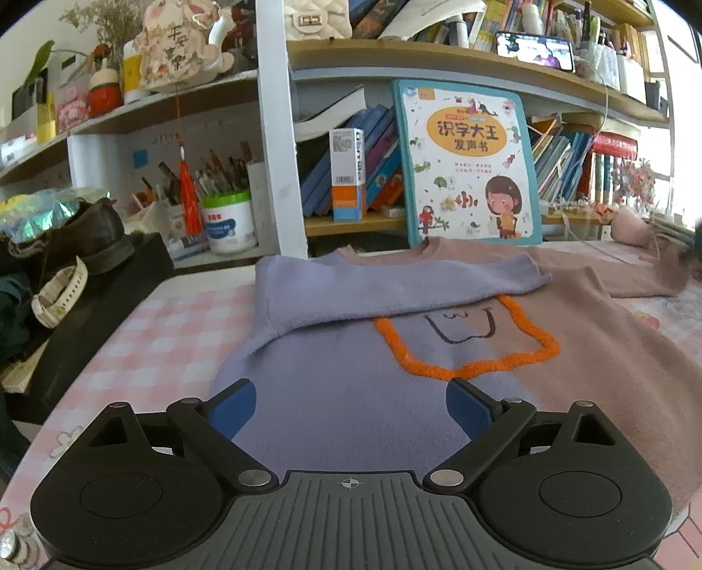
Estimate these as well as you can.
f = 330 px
### Check which of pixel <493, 74> and pixel <596, 204> is farther from the camera.
Of the two, pixel <493, 74> and pixel <596, 204>, the farther is pixel <596, 204>.

### What's the range from the camera to pixel <578, 325>? A rough figure will do.
As far as I can tell, pixel <578, 325> is 24 centimeters from the camera.

### What depth does the camera see pixel <602, 469> at? A rough figure will do.
The depth of pixel <602, 469> is 5 centimeters.

### What's the distance from my viewpoint to pixel <613, 362>? A rough figure will do.
From the viewpoint of this photo, pixel <613, 362> is 19 centimeters away.

### Pixel <174, 355> — depth? A rough figure will do.
The image puts pixel <174, 355> at a depth of 26 centimeters.

### What is the depth value of pixel <378, 131>? A rough figure will do.
The range from the camera to pixel <378, 131> is 50 centimeters.

### How far are pixel <493, 74> and pixel <613, 362> from each other? A rough figure will do.
The real-world distance between pixel <493, 74> and pixel <613, 362> is approximately 55 centimeters.

### What's the length of the vector from pixel <174, 355> to pixel <578, 325>? A rough figure will do.
A string stretched from pixel <174, 355> to pixel <578, 325> would measure 37 centimeters.

